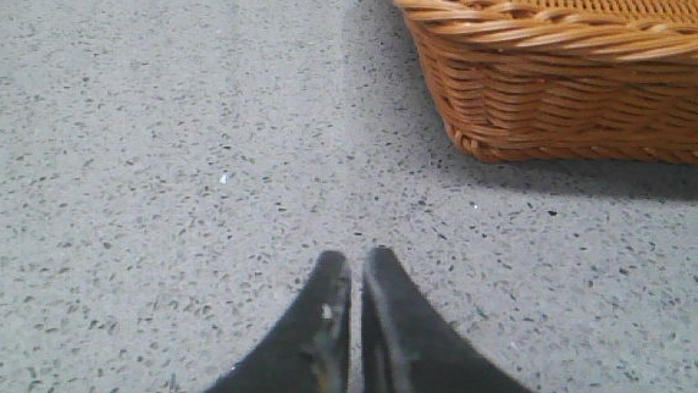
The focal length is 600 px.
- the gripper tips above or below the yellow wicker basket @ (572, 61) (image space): Below.
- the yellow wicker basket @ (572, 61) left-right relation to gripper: Right.
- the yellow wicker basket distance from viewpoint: 6.8 inches.
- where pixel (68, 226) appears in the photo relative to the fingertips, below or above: Above.
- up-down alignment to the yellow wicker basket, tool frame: Up: 1.4 inches.
